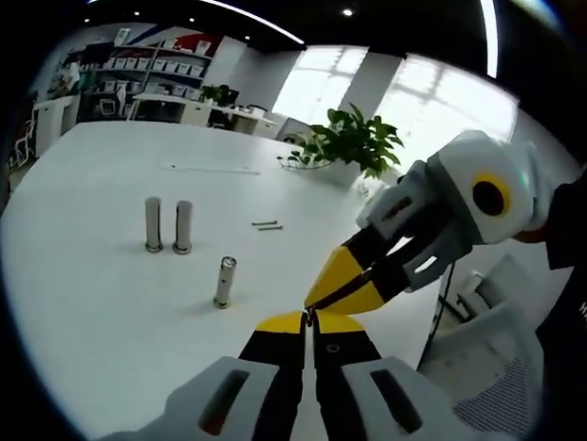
distance from camera to the point at <286, 245>	0.3 meters
how much farther the point at <200, 71> is than the point at <327, 79>	0.5 meters
range the point at <229, 122> to the point at <200, 71>	2.0 meters
farther from camera (the point at <229, 122> vs the point at <292, 135>)	The point at <229, 122>
the point at <271, 270> range from camera	0.3 meters
